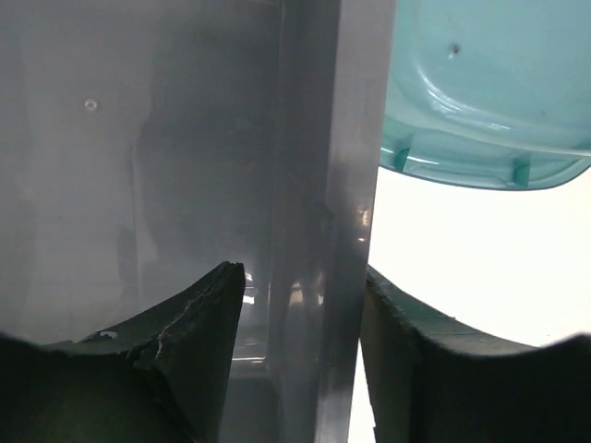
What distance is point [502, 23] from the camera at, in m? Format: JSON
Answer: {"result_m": 0.179}
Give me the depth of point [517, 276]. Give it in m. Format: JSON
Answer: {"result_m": 0.306}
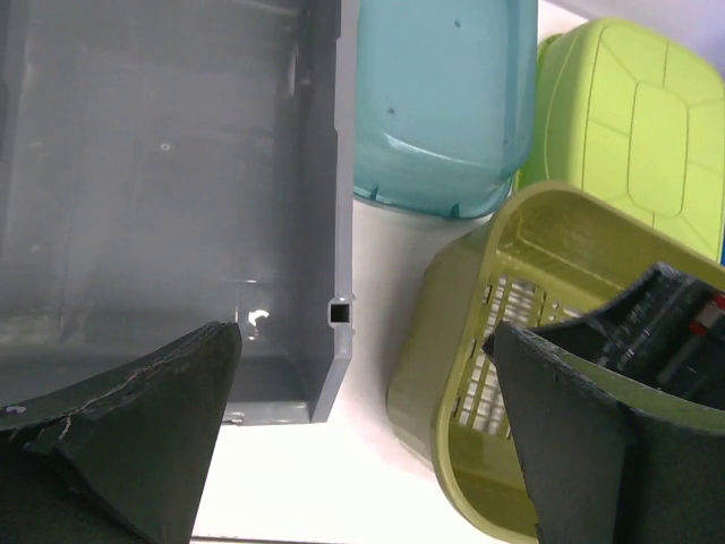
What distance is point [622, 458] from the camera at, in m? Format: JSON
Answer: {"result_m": 0.073}
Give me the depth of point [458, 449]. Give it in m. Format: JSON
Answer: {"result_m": 0.449}
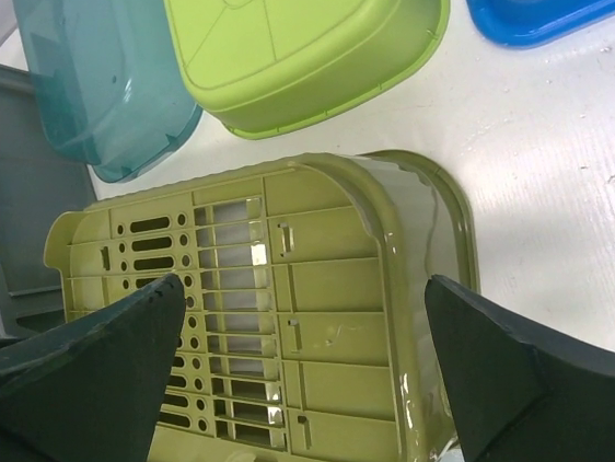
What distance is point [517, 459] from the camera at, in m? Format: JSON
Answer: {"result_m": 0.085}
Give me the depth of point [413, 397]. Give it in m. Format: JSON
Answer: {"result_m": 0.236}
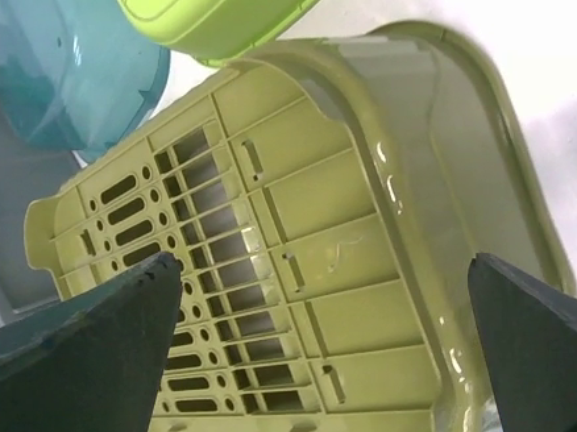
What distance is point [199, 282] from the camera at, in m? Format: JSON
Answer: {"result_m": 0.325}
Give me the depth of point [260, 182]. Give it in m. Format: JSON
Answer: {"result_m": 0.275}
